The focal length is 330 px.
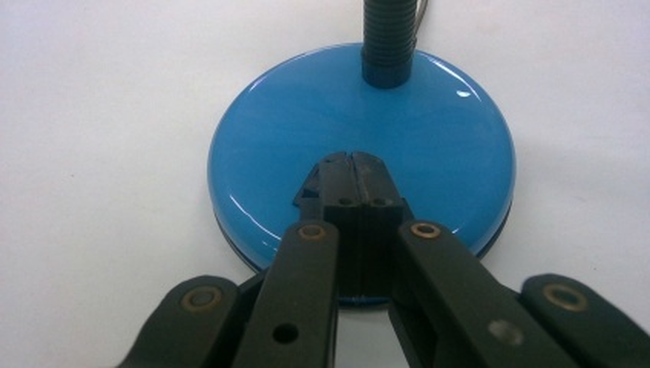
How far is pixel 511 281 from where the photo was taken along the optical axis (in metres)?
0.133

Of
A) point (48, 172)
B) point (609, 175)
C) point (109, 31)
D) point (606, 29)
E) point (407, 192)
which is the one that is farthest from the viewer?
point (109, 31)

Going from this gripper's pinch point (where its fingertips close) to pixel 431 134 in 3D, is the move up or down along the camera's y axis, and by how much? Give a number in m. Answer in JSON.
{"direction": "up", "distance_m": 0.031}

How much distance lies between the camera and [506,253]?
0.139 metres

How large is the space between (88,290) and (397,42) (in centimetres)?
17.5

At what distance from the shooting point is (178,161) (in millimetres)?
181

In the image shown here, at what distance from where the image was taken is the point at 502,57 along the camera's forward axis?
0.206m

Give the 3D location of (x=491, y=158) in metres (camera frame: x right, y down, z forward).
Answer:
(0.070, -0.011, 0.138)

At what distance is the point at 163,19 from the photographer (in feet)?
0.863

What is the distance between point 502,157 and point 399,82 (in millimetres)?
59

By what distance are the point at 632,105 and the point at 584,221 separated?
0.086 m

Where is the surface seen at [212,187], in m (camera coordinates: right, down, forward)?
(-0.049, 0.001, 0.146)

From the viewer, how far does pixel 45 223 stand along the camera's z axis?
6.57 inches

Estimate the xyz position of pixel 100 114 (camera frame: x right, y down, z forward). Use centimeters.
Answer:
(-14.0, -4.4, 20.8)

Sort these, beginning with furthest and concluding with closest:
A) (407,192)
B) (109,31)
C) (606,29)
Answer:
(109,31)
(606,29)
(407,192)

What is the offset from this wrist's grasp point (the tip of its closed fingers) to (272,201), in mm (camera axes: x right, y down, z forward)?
(-30, -1, 22)

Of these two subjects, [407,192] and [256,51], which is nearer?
[407,192]

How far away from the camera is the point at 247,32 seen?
243 mm

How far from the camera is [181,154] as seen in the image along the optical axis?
184 millimetres

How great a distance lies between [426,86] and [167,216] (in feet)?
0.466

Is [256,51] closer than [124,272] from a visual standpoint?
No

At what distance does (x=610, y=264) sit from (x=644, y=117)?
94 mm

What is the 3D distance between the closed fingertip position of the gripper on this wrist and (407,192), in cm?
3.1

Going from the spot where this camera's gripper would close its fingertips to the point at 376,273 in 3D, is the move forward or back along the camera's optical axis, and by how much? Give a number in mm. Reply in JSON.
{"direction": "back", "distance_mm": 28}

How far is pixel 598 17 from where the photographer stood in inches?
8.68

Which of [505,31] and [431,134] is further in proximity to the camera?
[505,31]

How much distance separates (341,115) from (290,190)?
0.046 m
